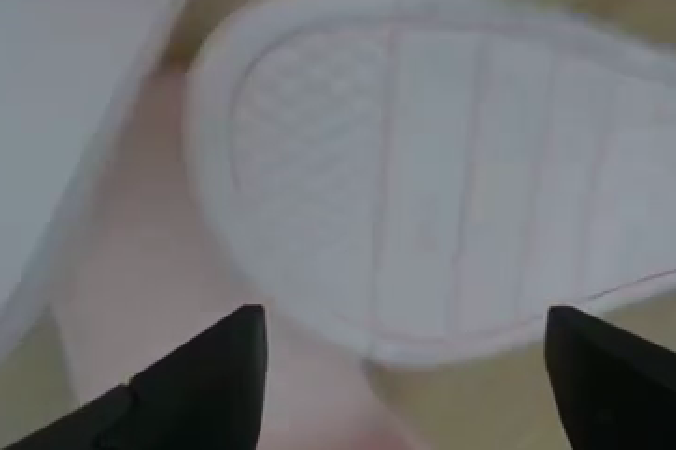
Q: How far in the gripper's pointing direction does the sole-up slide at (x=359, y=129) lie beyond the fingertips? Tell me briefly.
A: The gripper's remaining advance to be level with the sole-up slide at (x=359, y=129) is 5.2 cm.
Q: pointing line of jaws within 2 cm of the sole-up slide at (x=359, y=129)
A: no
